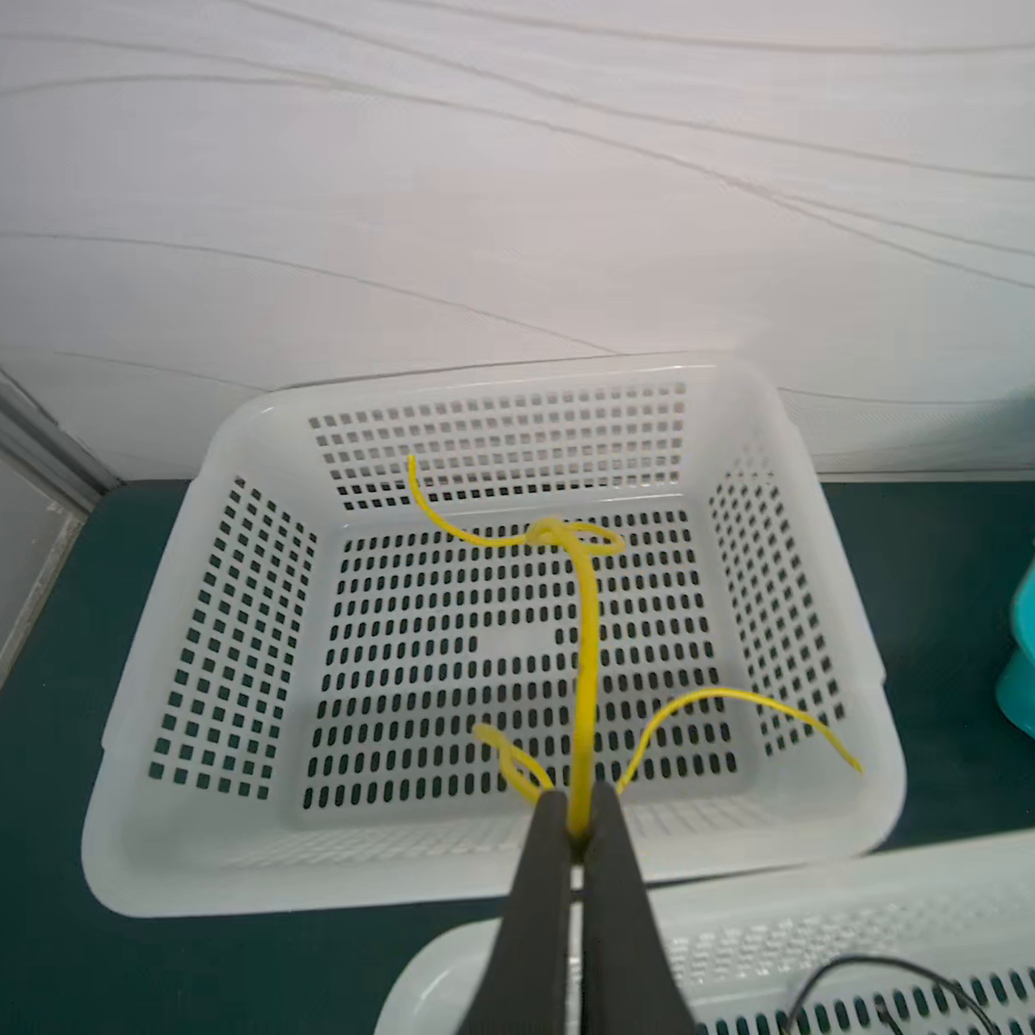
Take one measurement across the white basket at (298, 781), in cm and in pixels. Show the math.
Actual span ~ 35.0 cm
Edge pixels: (126, 666), (857, 596)
Span in pixels = sqrt((857 - 126)**2 + (666 - 596)**2) = 734 px
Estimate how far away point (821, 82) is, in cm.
23.9
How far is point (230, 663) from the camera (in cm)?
32.1
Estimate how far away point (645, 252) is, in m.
0.300
